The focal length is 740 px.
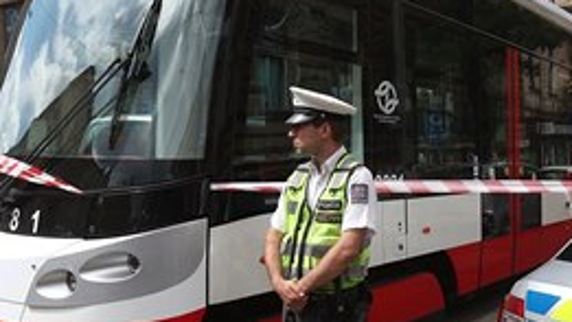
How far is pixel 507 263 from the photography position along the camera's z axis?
681 centimetres

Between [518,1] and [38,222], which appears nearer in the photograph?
[38,222]

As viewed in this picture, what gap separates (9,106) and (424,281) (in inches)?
120

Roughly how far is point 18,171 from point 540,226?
5.21 meters

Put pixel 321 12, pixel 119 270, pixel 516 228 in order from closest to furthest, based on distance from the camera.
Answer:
pixel 119 270, pixel 321 12, pixel 516 228

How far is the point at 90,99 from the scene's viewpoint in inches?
165

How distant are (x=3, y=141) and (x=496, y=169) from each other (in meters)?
4.12

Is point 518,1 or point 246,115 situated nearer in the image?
point 246,115

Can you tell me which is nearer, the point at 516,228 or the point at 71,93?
the point at 71,93

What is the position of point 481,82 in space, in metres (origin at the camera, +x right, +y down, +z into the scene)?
(1.73, -0.70, 6.44)

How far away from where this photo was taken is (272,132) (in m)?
4.29

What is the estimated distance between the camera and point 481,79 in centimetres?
644

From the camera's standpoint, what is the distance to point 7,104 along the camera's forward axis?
475cm

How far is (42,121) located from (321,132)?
74.4 inches

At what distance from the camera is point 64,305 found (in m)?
3.79

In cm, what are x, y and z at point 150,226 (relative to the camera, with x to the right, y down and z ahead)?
(-65, 33, 376)

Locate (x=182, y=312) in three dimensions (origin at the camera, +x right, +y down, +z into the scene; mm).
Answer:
(-505, 765, 3808)

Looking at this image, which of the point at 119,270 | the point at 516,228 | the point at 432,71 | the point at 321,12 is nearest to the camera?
the point at 119,270

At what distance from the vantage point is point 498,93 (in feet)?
22.1

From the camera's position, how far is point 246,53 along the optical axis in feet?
13.5

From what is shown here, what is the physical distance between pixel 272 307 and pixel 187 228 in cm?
76

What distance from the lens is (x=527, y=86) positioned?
726 centimetres

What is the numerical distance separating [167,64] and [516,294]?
2.12 m
